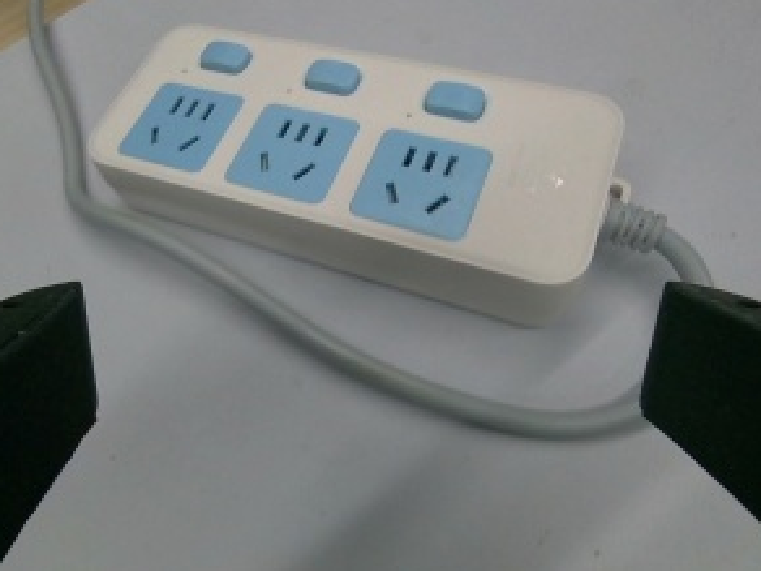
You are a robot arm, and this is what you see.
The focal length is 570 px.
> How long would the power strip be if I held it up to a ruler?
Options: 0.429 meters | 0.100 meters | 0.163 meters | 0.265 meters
0.163 meters
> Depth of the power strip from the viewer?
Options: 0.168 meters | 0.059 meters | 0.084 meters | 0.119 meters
0.168 meters
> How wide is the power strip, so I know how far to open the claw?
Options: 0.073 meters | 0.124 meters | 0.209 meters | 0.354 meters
0.073 meters
